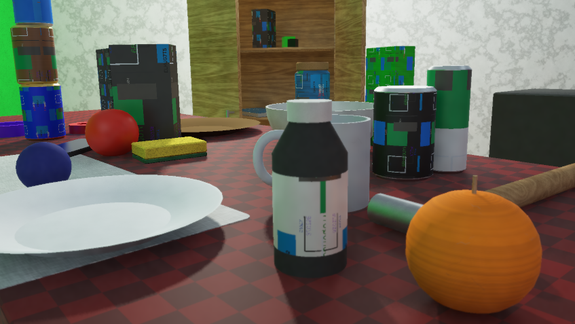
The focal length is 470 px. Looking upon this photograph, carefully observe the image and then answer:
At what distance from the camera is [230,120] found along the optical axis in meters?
1.098

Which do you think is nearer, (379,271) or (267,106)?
(379,271)

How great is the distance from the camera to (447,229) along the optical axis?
0.245 metres

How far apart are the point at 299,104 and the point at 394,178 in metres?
0.289

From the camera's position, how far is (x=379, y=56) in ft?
2.488

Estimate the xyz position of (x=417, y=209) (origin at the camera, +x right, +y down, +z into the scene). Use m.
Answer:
(0.102, 0.037, 0.372)

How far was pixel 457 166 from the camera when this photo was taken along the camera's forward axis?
58.8 cm

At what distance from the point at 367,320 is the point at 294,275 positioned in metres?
0.068

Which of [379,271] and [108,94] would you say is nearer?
[379,271]

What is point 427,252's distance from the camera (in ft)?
0.820

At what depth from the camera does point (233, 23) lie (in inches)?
63.99

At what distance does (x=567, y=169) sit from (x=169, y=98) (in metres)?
0.591

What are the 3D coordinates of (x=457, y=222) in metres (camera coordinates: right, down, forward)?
(0.088, 0.031, 0.244)

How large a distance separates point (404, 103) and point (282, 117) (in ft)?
0.661

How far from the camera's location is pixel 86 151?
2.581ft

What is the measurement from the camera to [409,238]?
26.8 centimetres
